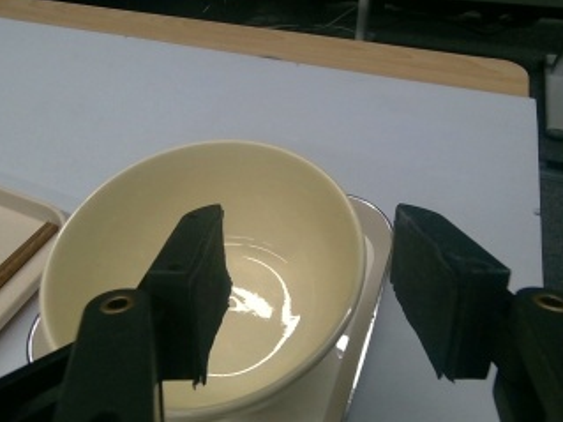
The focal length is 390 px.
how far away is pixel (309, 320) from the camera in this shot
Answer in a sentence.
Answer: It's about 17.8 cm away.
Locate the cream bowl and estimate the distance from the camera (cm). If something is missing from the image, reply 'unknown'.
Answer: (270, 263), 19.9 cm
